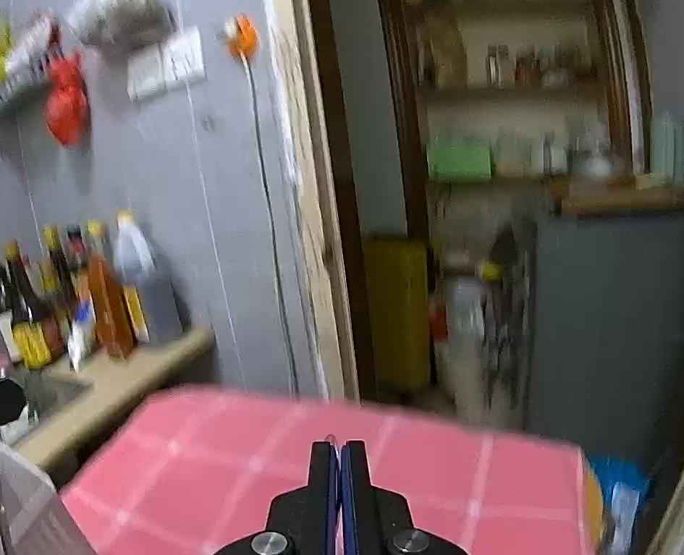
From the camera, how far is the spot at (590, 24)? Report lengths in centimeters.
141.4 cm.

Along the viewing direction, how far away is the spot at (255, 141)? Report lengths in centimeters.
66.6 cm.

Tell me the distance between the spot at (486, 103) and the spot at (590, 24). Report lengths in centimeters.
60.7 cm.

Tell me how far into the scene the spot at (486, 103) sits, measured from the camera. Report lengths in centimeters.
171.3 cm.

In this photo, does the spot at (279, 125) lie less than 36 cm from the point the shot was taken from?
No.

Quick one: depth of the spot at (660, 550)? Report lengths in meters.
0.635 m.

